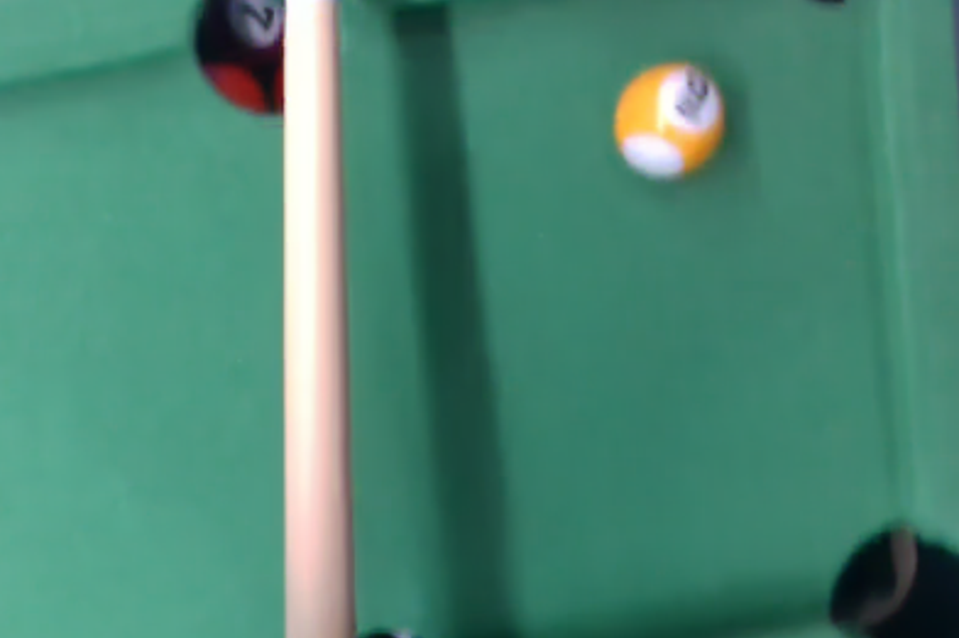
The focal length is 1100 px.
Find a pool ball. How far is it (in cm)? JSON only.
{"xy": [671, 103], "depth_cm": 26.2}
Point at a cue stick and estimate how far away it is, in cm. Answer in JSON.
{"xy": [319, 521], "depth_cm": 17.3}
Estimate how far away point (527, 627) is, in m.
0.31
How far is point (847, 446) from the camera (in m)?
0.31
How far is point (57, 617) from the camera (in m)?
0.29
